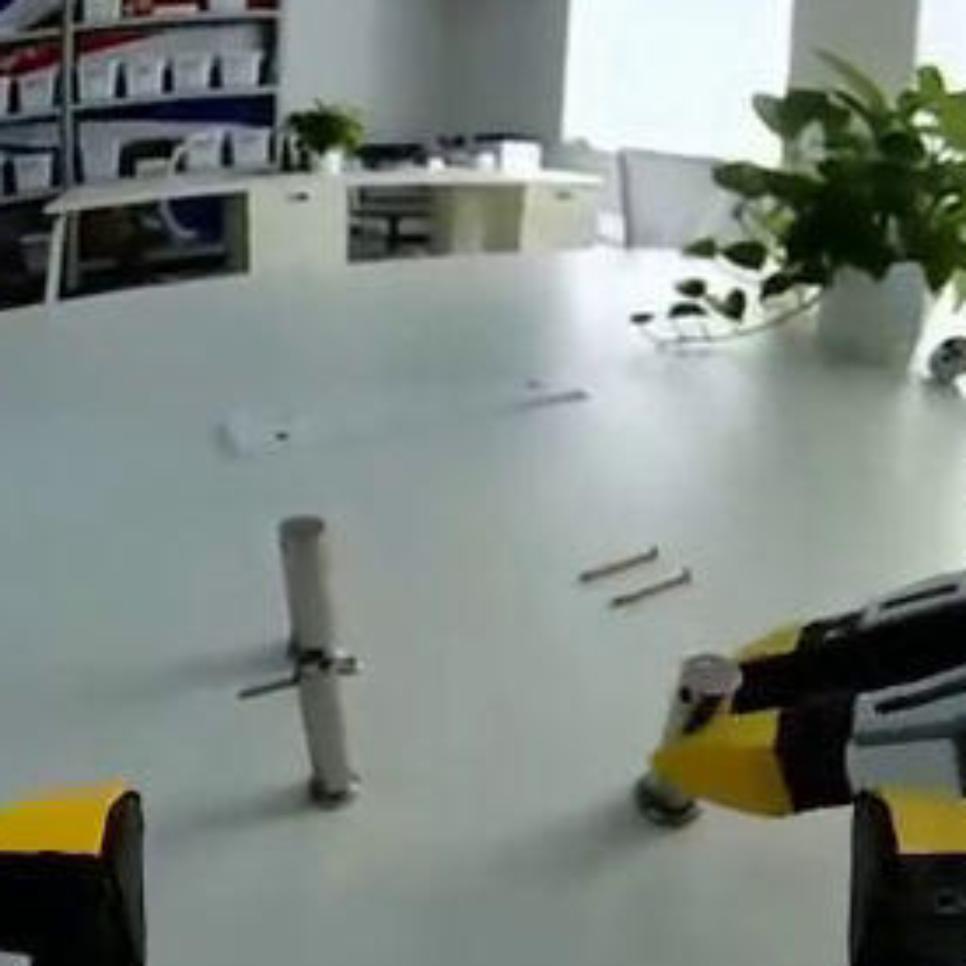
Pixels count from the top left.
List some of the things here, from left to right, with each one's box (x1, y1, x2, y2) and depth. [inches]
1. white storage bin: [10, 154, 56, 192]; 157.6 in
2. white desk: [46, 164, 602, 301]; 108.0 in
3. white storage bin: [77, 56, 119, 102]; 155.5 in
4. white storage bin: [122, 56, 168, 98]; 160.2 in
5. white storage bin: [172, 52, 214, 91]; 165.6 in
6. white storage bin: [217, 49, 266, 91]; 170.5 in
7. white storage bin: [228, 130, 273, 172]; 180.6 in
8. green potted plant: [287, 102, 368, 172]; 118.8 in

